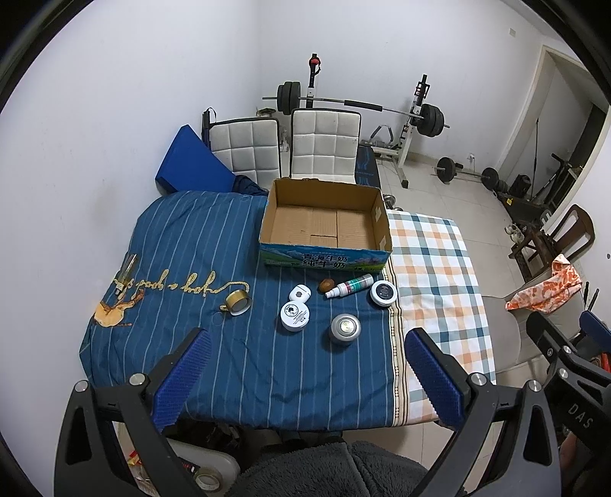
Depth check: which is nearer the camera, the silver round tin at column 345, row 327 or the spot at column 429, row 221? silver round tin at column 345, row 327
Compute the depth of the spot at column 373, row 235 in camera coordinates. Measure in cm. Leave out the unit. 72.0
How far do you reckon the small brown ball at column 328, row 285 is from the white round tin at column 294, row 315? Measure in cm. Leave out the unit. 12.3
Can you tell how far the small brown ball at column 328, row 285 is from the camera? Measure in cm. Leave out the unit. 59.8
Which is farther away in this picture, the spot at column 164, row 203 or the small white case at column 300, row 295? spot at column 164, row 203
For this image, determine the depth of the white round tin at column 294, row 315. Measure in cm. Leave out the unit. 53.4
